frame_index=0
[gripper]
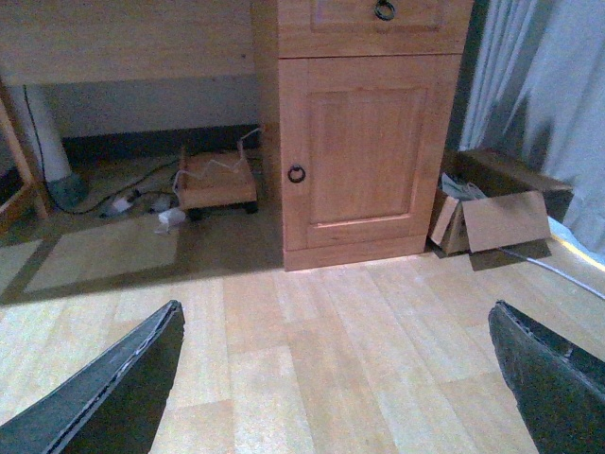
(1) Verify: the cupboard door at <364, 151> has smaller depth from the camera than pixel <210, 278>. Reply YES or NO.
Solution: YES
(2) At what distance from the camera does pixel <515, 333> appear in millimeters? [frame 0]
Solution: Close to 88 mm.
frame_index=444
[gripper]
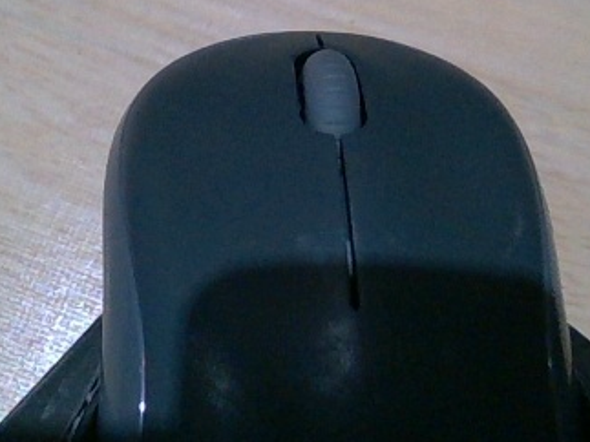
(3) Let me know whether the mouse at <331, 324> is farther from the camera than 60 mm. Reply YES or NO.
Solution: YES
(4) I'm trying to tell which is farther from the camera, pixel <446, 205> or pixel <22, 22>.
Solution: Pixel <22, 22> sits farther back.
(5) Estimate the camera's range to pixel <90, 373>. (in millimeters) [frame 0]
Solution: Close to 72 mm.
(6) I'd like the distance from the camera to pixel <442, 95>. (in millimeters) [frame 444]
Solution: I'd estimate 96 mm.
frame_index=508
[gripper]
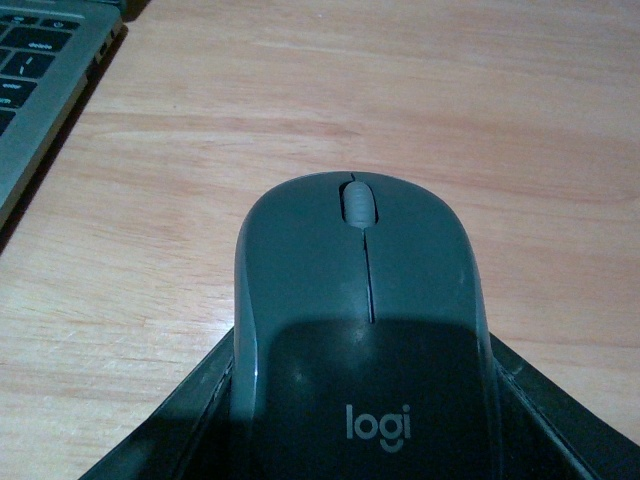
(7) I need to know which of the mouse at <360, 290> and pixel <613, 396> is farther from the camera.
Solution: Pixel <613, 396> is more distant.
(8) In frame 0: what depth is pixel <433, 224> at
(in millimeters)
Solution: Around 1021 mm.
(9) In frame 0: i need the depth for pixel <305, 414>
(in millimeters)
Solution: Maybe 666 mm.
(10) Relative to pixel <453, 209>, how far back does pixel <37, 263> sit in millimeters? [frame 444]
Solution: Looks like 26 mm.
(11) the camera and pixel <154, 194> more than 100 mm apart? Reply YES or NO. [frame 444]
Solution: NO
